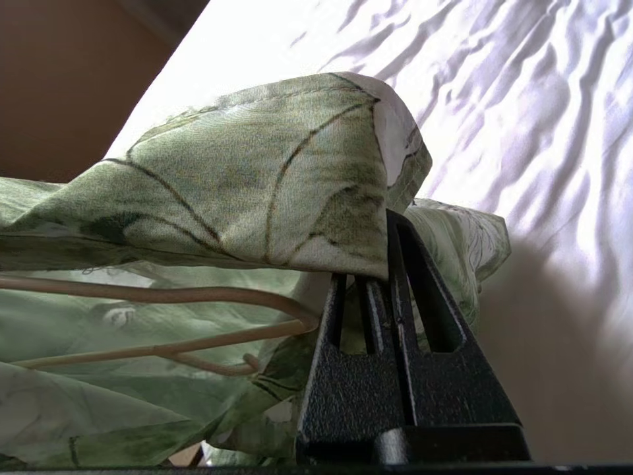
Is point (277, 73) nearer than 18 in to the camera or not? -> no
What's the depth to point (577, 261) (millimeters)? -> 348 mm
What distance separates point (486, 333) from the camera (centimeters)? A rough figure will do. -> 36 cm
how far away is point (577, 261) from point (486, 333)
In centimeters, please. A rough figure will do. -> 10 cm
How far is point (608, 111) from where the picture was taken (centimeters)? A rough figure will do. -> 36 cm
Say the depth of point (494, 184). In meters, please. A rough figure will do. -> 0.40 m
